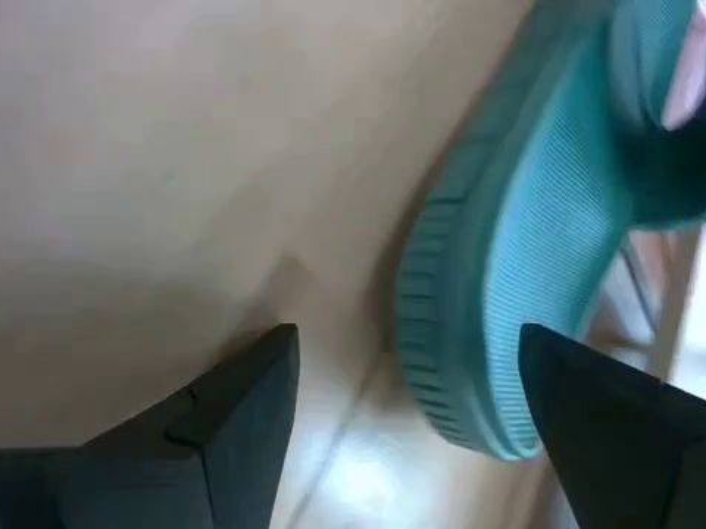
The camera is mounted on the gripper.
- Give me the range from the camera to point [377, 281].
- Roughly 0.132m
- Point [549, 354]: less than 0.058m from camera? Write 1 for yes and 0 for no.
- 0
- Which is more close to camera, point [674, 479] or point [490, 69]?
- Point [674, 479]
- Tell me the distance from the viewpoint to point [421, 31].
- Roughly 0.136m
- Could you estimate how far point [603, 423] is from the camera?
- Roughly 0.075m
